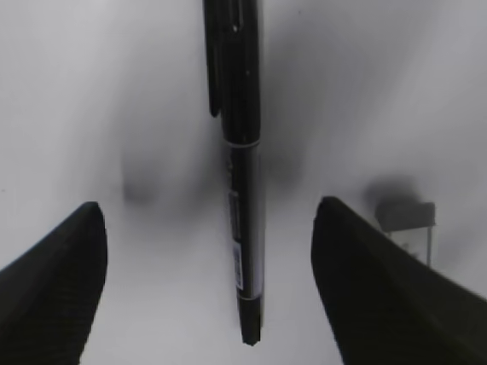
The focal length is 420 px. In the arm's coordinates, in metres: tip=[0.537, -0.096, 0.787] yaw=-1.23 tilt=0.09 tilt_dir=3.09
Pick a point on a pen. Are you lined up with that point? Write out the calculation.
Pen: pixel (240, 152)
Where the gripper would land: (212, 197)
Offset right in the picture: about 0.009 m
Offset up in the picture: about 0.021 m
Picture right, in the arm's axes = (cos(yaw), sin(yaw)) = (cos(-1.23), sin(-1.23)) = (0.334, -0.942)
Picture up, in the arm's axes = (-sin(yaw), cos(yaw)) = (0.942, 0.334)
Move = offset right * picture right + offset up * picture up = 0.009 * (0.334, -0.942) + 0.021 * (0.942, 0.334) = (0.023, -0.001) m
Target = tip + move = (0.537, -0.096) + (0.023, -0.001) = (0.560, -0.097) m
Length of the move = sqrt(0.023^2 + (-0.001)^2) = 0.023 m
Lined up (within 0.02 m)? 0.023 >= 0.02, so no
